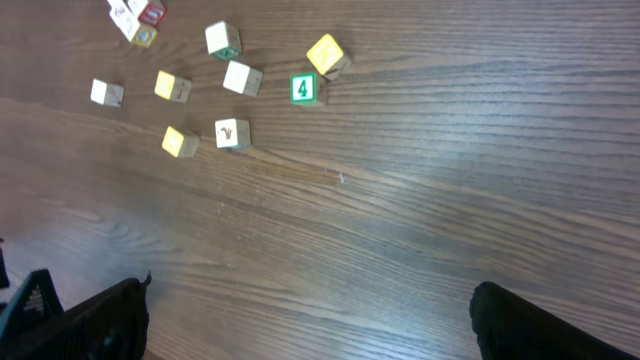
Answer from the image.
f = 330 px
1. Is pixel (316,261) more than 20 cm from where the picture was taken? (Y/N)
Y
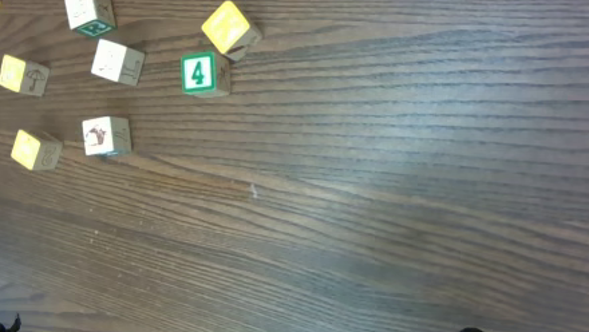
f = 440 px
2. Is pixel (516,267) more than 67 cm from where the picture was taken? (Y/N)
N
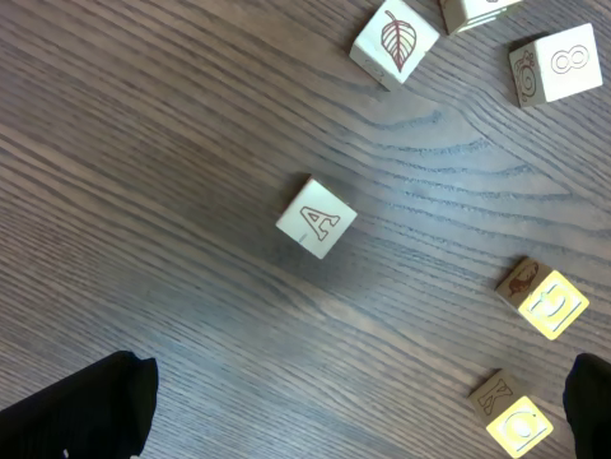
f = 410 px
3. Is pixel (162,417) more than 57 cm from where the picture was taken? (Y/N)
N
